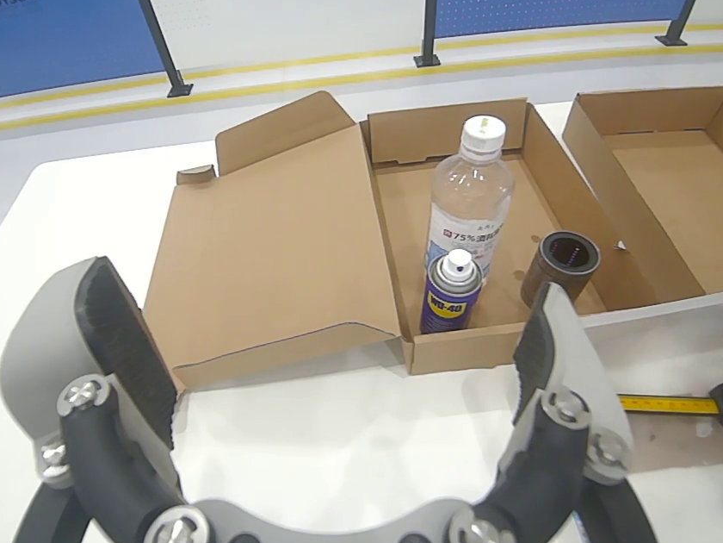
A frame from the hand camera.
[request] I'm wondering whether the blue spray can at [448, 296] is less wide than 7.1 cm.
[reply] Yes
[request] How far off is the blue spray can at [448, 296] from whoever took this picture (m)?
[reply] 0.32 m
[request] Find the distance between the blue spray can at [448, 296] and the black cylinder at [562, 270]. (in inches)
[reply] 4 in
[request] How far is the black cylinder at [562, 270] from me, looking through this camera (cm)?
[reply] 35 cm
